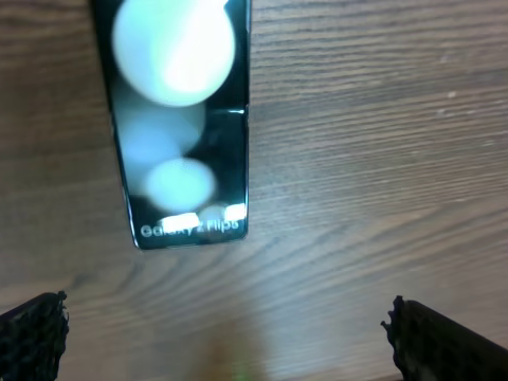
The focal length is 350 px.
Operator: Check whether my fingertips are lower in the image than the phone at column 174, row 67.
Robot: Yes.
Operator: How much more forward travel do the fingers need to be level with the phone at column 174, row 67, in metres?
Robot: 0.104 m ahead.
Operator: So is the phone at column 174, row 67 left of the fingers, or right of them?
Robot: Left!
